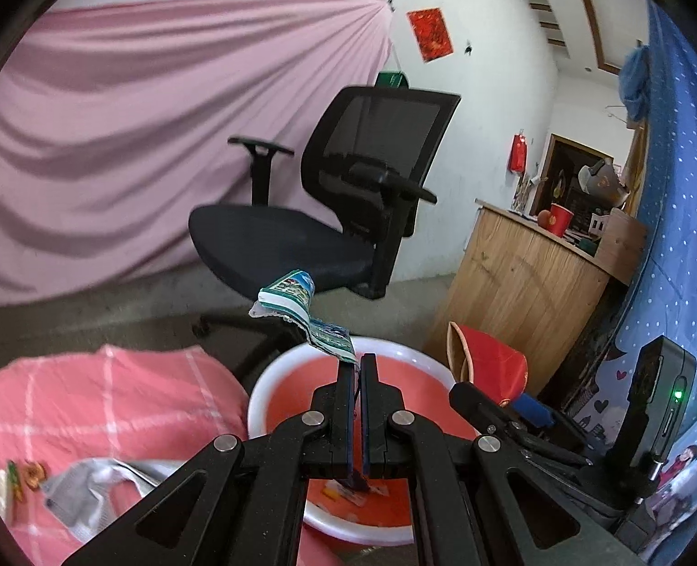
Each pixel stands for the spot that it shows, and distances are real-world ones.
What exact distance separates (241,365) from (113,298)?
0.602 metres

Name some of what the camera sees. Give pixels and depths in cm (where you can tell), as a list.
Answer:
- crumpled green-and-blue printed wrapper (302, 312)
- pink checked cloth (124, 394): 18.1 cm
- grey crumpled tissue (92, 490)
- small orange-and-green scrap (15, 478)

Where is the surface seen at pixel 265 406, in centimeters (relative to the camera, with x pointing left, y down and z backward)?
(8.5, 12.5, -25.5)

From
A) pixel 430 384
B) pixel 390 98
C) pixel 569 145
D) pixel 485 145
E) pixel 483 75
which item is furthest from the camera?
pixel 569 145

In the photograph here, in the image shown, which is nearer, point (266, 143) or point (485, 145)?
point (266, 143)

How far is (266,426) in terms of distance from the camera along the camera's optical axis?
23.8cm

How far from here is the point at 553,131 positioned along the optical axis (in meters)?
2.544

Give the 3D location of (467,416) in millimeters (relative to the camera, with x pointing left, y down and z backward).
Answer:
(-67, 74, -133)

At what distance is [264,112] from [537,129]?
124.66 inches

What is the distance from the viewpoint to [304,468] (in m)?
0.063

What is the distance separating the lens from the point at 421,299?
1.742 metres

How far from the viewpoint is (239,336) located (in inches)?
38.93

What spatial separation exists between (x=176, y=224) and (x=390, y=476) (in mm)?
942

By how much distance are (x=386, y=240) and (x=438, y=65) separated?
54.72 inches

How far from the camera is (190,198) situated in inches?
30.55

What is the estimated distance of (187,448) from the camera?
6.56 inches

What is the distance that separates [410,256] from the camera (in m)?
1.831

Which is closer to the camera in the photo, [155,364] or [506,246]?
[155,364]
